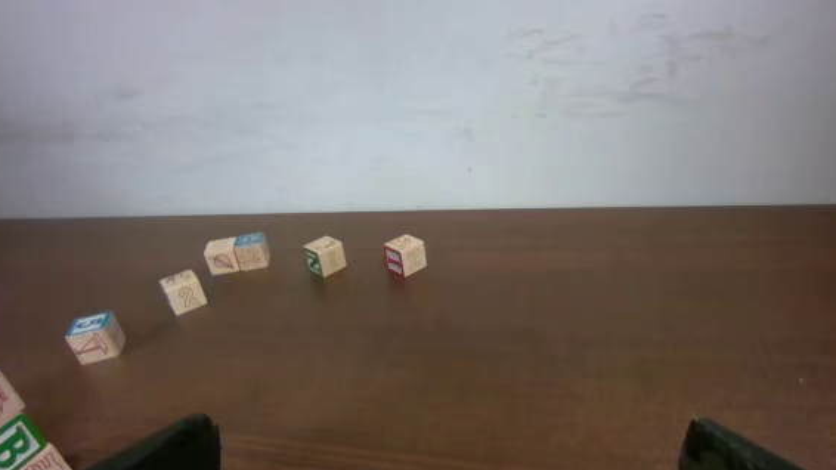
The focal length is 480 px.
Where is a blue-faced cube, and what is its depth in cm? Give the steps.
Pixel: (95, 339)
Edge pixels: (90, 317), (100, 360)
Size in pixels = sqrt((100 - 90)**2 + (360 - 317)**2) = 44 px
Physical size ~ 3.8 cm
Depth = focal length * physical size / size in pixels = 480 * 3.8 / 44 = 41.5 cm
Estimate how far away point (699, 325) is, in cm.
38.8
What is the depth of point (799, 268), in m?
0.451
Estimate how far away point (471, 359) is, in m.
0.375
